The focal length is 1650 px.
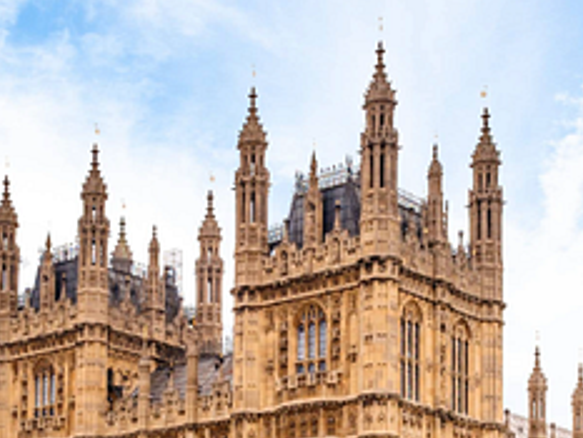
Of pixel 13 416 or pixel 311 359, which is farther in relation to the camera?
pixel 13 416

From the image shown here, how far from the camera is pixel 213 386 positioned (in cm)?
6835

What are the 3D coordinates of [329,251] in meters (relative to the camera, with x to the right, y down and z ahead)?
(1.43, 1.26, 63.35)

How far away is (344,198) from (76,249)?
16497 millimetres

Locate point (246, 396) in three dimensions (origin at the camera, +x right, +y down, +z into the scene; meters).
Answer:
(-1.78, 7.01, 64.97)

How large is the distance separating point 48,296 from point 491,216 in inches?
807

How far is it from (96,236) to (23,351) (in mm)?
6874

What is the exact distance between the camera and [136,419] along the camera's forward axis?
230ft

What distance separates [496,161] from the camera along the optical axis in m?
68.4

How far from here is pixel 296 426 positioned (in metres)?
63.5

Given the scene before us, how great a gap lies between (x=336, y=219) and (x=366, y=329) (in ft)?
18.7

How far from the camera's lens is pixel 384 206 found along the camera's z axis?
61891 millimetres

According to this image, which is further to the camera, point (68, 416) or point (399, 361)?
point (68, 416)

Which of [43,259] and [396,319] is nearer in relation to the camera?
[396,319]

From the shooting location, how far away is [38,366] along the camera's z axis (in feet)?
245

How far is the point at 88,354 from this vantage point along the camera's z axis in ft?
235

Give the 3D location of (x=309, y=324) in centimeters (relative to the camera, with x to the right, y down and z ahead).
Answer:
(67, 409, 6406)

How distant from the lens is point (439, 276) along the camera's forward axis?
6438cm

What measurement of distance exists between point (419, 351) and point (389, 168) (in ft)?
23.4

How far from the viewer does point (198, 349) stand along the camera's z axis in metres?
70.4

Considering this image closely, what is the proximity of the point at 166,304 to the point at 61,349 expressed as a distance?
6959 millimetres
